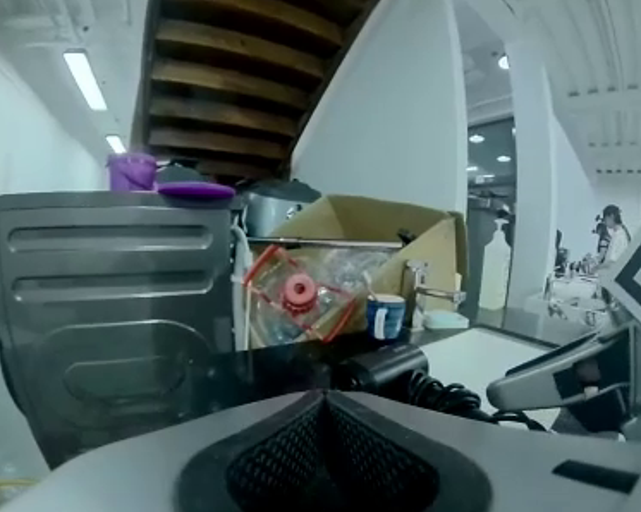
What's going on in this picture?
A robot gripper faces a cluttered counter with a cardboard box, a mug and a faucet, beside a large grey metal appliance under a wooden staircase.
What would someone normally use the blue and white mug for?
Drinking hot drinks
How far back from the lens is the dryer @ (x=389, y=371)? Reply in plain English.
I'd say 27.4 cm.
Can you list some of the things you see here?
Cardboard box, mug, faucet, bottle, purple bucket, staircase
